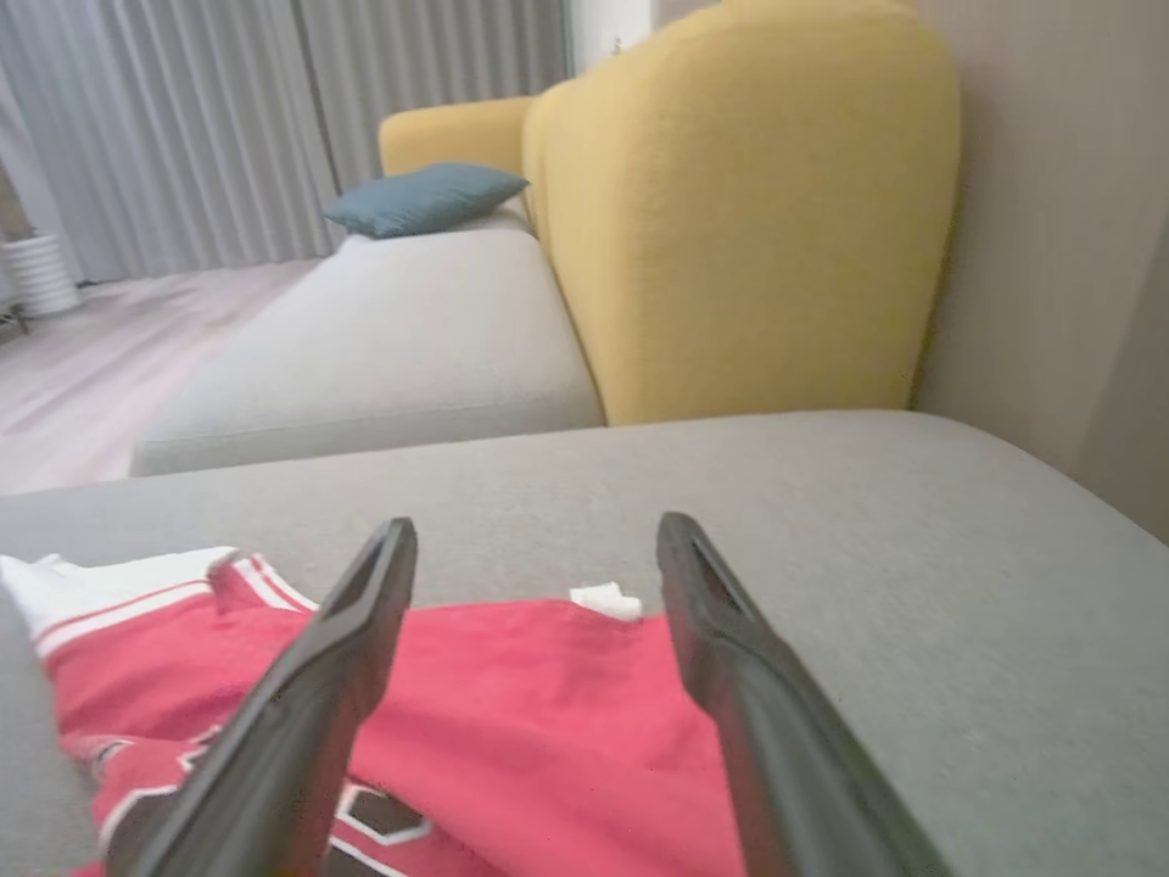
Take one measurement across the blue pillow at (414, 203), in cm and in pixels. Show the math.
Physical size: about 54.0 cm
Edge pixels: (338, 225), (517, 175)
Apparent size = sqrt((517 - 338)^2 + (225 - 175)^2) = 186 px
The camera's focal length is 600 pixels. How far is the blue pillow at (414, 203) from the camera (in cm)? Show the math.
Depth = focal length * physical size / apparent size = 600 * 54.0 / 186 = 174.2 cm
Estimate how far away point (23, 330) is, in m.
2.711
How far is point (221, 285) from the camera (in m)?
3.151
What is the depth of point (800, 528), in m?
0.352
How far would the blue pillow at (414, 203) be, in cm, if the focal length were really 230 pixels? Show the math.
Depth = focal length * physical size / apparent size = 230 * 54.0 / 186 = 66.8 cm
